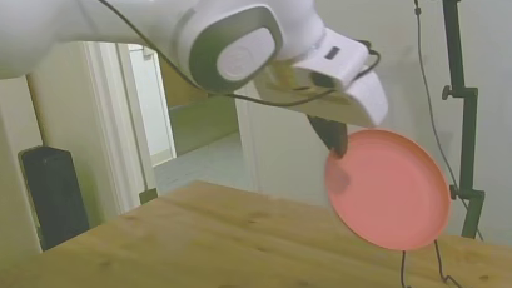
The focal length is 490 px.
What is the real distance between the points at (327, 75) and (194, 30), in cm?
16.1
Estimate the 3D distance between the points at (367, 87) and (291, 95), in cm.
12.7
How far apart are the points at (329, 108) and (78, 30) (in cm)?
31.7
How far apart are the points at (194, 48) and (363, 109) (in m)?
0.218
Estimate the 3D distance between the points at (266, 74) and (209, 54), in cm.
17.8
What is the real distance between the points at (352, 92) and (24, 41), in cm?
34.7
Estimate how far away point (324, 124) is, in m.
0.696
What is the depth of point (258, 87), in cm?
71.2
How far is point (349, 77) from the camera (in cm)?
56.6
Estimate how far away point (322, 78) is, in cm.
57.6
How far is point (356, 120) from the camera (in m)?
0.628
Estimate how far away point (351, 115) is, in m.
0.627
